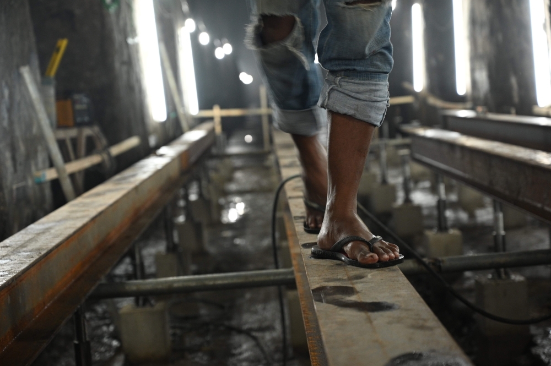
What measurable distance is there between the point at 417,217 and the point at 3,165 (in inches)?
177

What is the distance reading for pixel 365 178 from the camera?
7.79m

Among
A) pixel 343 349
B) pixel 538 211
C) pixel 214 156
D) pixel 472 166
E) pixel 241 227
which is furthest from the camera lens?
pixel 214 156

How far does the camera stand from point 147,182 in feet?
12.0

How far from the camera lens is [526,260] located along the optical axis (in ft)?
8.48

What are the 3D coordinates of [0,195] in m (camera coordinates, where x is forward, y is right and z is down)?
(3.22, -1.63, 0.07)

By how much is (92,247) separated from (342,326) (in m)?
1.55

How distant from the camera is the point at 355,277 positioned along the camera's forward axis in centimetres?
144

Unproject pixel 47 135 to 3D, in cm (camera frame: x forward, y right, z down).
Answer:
(380, -159, -33)

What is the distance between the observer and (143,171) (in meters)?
3.96

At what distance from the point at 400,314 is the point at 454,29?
1132cm

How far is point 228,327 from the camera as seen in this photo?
3951 millimetres

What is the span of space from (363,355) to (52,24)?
17.0ft

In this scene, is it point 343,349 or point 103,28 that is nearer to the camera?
point 343,349

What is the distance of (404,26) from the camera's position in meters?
13.8

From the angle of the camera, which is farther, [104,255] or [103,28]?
[103,28]

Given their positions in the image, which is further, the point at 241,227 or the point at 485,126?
the point at 241,227

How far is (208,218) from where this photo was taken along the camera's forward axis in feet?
24.4

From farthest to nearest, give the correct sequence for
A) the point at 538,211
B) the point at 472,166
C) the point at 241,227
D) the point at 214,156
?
1. the point at 214,156
2. the point at 241,227
3. the point at 472,166
4. the point at 538,211

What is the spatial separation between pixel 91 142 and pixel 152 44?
3642mm

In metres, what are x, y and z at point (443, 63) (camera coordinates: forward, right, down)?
(11.41, 3.50, -2.50)

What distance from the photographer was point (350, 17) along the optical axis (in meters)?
1.60

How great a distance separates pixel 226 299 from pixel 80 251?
2489 mm
